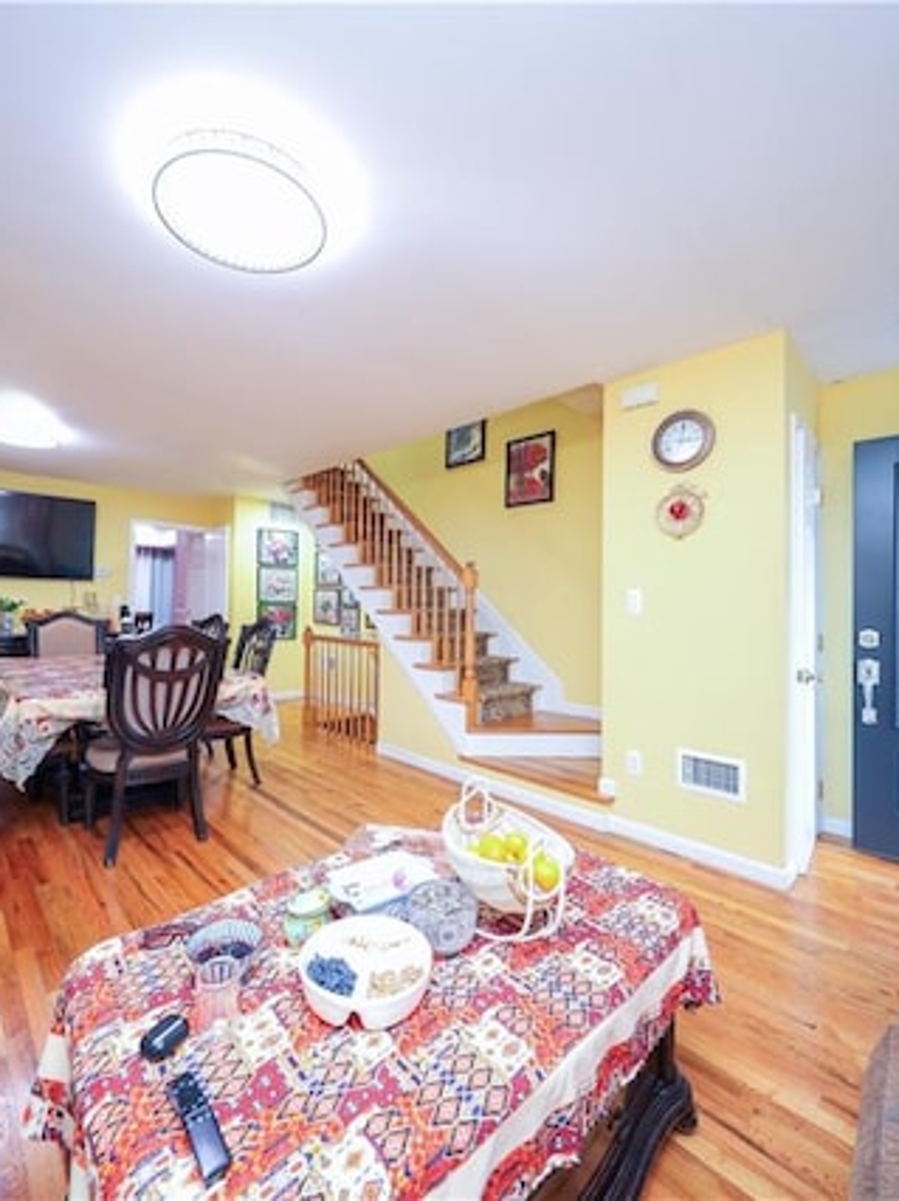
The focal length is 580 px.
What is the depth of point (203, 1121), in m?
0.717
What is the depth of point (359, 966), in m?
0.962
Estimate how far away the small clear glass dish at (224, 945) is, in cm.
107.7
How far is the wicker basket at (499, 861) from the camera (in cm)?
121.2
